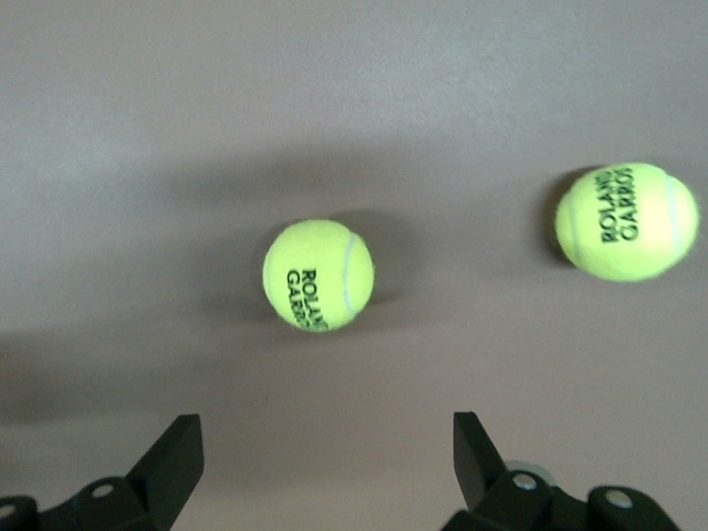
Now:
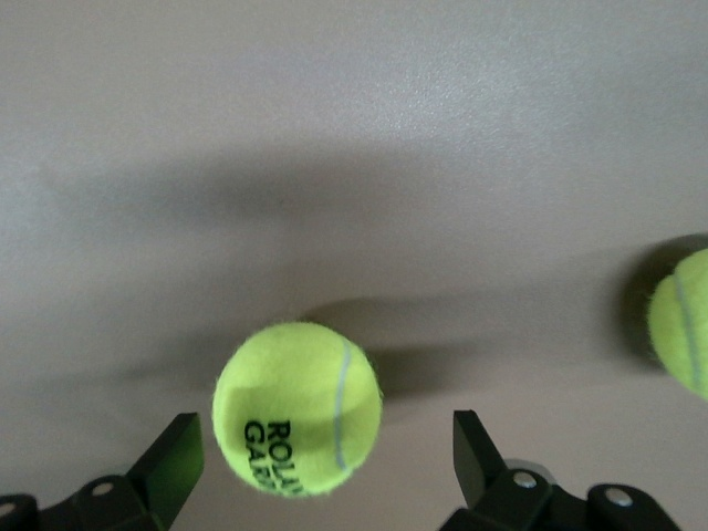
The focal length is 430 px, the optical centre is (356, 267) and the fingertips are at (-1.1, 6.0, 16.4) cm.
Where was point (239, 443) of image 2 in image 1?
[283, 285]
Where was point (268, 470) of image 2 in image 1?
[301, 302]
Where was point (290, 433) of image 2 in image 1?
[316, 276]
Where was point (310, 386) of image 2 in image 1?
[328, 251]
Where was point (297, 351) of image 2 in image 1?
[319, 231]
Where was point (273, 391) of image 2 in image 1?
[304, 253]
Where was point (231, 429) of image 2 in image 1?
[277, 278]
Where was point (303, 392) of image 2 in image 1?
[324, 254]
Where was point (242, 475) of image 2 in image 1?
[284, 312]
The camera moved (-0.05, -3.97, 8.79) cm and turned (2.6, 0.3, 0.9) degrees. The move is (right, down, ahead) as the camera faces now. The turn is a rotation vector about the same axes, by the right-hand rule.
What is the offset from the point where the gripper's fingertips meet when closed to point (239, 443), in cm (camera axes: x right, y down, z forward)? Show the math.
Same point in image 1: (283, 285)
Lens distortion: small
Without the rotation = (283, 285) rotated by (-2.6, -0.3, -0.9) degrees = (281, 306)
Parallax in y = 306 - 443 = -137 px
Pixels from centre = 306 - 267 = 39 px
Depth = (focal length * move down - pixels from centre * move ahead) / parallax = (430 * (-3.97) - 39 * 8.79) / (-137) = (-1707.1 - 342.81) / (-137) = -2049.91 / (-137) = 15.0 cm
Right of the camera = (x - centre x) * depth / focal length = (239 - 356) * 15.0 / 430 = -4.1 cm
Down from the camera = (y - centre y) * depth / focal length = (443 - 267) * 15.0 / 430 = 6.1 cm
From the fingertips = (right, down, depth) - fingertips = (-4.1, 6.1, 15.0) - (-1.1, 6.0, 16.4) = (-3.0, 0.1, -1.4) cm
Between the fingers? maybe
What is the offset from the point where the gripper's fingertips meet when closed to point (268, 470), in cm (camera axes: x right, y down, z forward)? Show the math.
Same point in image 1: (301, 302)
Lens distortion: small
Without the rotation = (301, 302) rotated by (-2.6, -0.3, -0.9) degrees = (299, 323)
Parallax in y = 323 - 470 = -147 px
Pixels from centre = 323 - 267 = 56 px
Depth = (focal length * move down - pixels from centre * move ahead) / parallax = (430 * (-3.97) - 56 * 8.79) / (-147) = (-1707.1 - 492.24) / (-147) = -2199.34 / (-147) = 15.0 cm
Right of the camera = (x - centre x) * depth / focal length = (268 - 356) * 15.0 / 430 = -3.1 cm
Down from the camera = (y - centre y) * depth / focal length = (470 - 267) * 15.0 / 430 = 7.1 cm
From the fingertips = (right, down, depth) - fingertips = (-3.1, 7.1, 15.0) - (-1.1, 6.0, 16.4) = (-2.0, 1.1, -1.4) cm
Between the fingers? maybe
